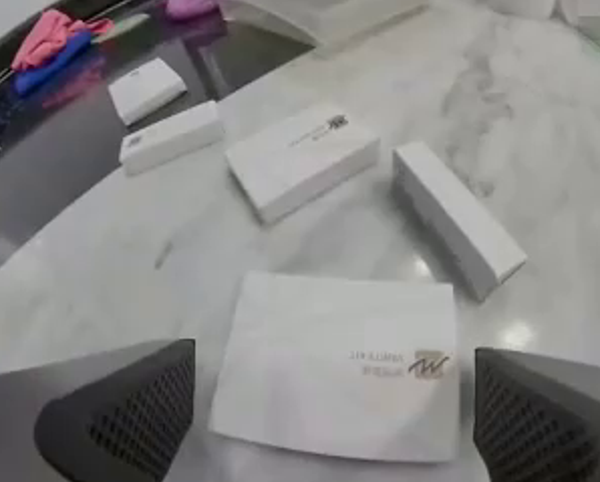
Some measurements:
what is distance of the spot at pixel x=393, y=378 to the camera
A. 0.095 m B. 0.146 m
A. 0.095 m
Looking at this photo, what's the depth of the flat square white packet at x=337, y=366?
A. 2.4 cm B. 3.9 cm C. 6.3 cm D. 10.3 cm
D. 10.3 cm
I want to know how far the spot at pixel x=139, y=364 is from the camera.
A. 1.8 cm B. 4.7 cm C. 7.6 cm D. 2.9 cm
C. 7.6 cm
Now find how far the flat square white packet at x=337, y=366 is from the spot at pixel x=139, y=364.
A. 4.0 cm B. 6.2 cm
B. 6.2 cm
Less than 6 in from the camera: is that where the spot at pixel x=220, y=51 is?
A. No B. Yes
A. No
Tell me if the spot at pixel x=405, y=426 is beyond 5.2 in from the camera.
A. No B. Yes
A. No
